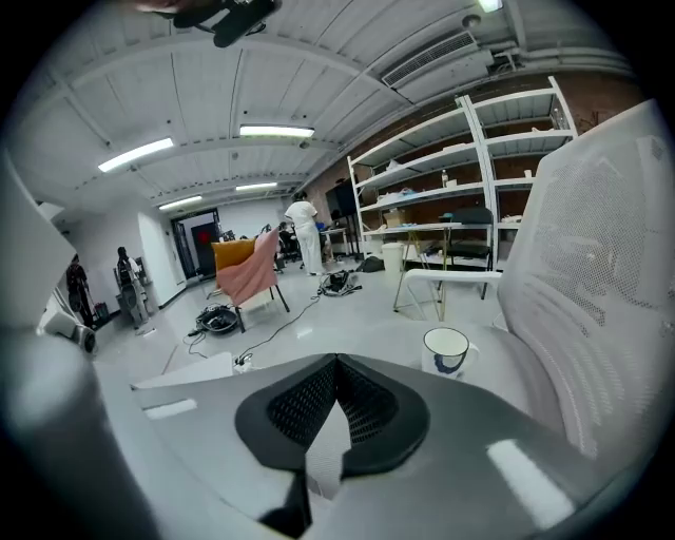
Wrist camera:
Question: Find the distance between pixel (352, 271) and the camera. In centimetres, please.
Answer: Estimated at 211.5 cm.

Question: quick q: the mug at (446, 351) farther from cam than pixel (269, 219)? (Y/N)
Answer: N

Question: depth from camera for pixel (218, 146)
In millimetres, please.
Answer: I'd say 1941 mm.

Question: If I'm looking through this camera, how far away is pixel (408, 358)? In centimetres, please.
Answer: 32.7 cm.

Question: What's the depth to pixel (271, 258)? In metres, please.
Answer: It's about 1.499 m away.

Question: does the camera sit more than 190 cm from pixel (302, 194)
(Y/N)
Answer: Y

